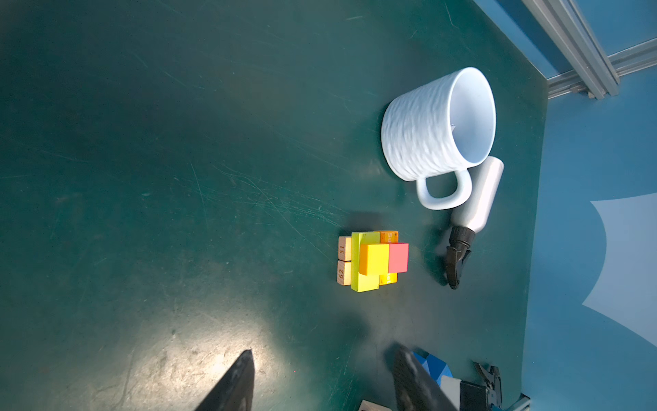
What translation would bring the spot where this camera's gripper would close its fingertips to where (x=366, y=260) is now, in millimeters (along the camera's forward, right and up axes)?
(141, 44, 18)

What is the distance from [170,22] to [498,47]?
505mm

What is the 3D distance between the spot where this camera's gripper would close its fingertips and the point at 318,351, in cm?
18.4

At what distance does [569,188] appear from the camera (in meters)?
0.51

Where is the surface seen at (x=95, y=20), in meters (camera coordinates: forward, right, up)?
(0.156, -0.153, 0.131)

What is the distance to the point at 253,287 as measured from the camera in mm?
219

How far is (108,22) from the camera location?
159 mm

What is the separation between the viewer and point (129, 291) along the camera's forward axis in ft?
0.57

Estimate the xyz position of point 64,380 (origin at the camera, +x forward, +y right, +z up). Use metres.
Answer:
(0.157, -0.179, -0.097)

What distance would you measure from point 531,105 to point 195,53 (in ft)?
2.04

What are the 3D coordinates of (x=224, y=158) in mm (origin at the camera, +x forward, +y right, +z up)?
(200, -87, 55)

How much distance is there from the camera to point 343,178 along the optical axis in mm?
263

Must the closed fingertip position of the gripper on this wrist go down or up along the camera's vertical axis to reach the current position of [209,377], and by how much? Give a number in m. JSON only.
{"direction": "down", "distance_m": 0.073}

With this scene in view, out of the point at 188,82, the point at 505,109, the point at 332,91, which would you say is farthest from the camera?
the point at 505,109

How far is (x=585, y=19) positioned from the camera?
0.36 meters

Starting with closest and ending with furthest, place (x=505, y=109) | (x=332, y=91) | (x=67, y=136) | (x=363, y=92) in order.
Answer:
(x=67, y=136)
(x=332, y=91)
(x=363, y=92)
(x=505, y=109)

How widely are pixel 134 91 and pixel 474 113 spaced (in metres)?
0.32

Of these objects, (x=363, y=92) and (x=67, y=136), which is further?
(x=363, y=92)

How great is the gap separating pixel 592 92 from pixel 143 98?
77.3 centimetres

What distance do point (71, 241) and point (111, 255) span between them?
0.074 feet

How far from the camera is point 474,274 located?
414 millimetres

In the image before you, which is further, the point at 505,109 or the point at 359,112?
the point at 505,109

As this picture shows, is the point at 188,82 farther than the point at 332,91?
No

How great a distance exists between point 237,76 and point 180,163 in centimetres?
8.7

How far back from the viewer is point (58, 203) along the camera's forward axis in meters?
0.15

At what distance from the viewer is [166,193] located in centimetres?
18.0

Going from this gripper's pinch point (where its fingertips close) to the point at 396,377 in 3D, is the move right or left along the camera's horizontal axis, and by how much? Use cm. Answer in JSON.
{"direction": "right", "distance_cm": 2.8}
